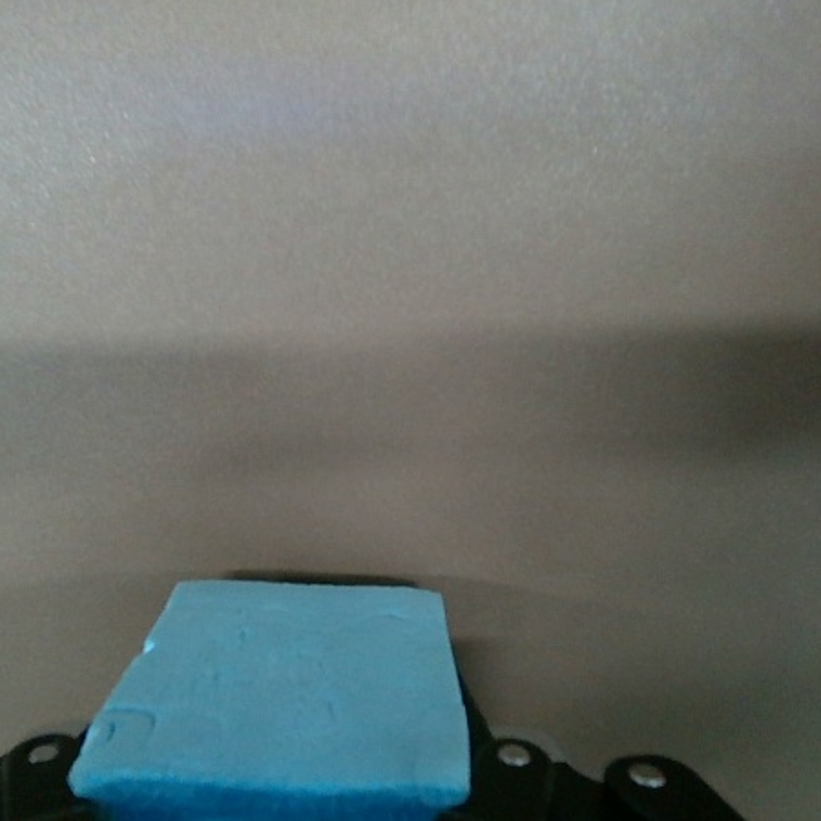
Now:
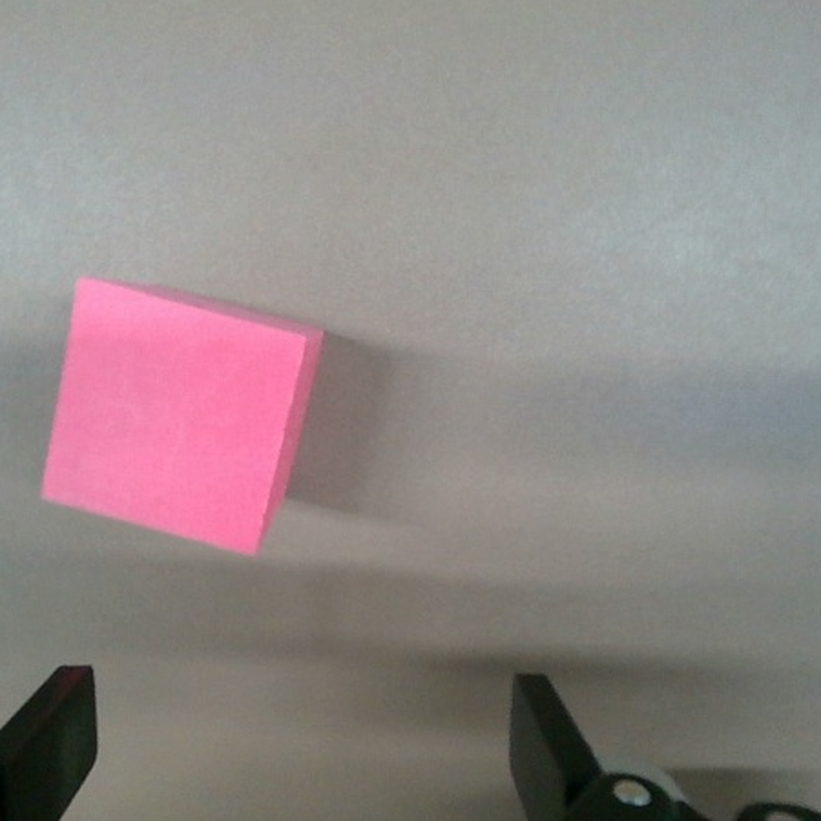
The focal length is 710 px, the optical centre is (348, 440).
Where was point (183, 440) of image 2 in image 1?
out of view
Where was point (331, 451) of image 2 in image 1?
out of view
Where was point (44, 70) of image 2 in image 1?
out of view
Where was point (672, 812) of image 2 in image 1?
on the gripper
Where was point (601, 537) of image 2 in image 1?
out of view
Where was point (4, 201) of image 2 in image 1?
out of view
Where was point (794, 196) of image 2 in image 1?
out of view
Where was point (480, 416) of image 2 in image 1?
out of view
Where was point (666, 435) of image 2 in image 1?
out of view
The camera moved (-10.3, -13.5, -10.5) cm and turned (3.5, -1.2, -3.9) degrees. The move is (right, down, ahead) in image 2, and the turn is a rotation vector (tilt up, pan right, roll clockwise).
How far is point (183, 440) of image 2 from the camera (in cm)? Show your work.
In image 1: out of view, so can't triangulate
Depth by eye ≈ 18.1 cm
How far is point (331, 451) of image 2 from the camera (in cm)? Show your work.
In image 1: out of view, so can't triangulate
Depth by eye ≈ 23.9 cm
